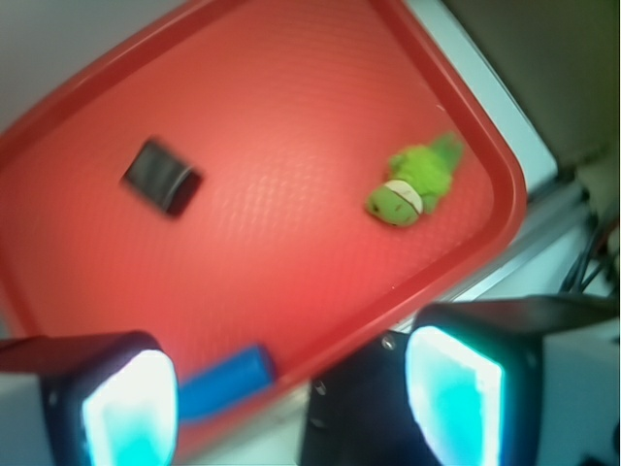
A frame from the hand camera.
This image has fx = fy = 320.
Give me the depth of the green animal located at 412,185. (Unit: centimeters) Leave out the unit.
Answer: 21.8
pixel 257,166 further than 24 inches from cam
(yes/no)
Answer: No.
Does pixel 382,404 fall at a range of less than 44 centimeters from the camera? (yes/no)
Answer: Yes.
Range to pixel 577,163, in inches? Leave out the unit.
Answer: 9.4
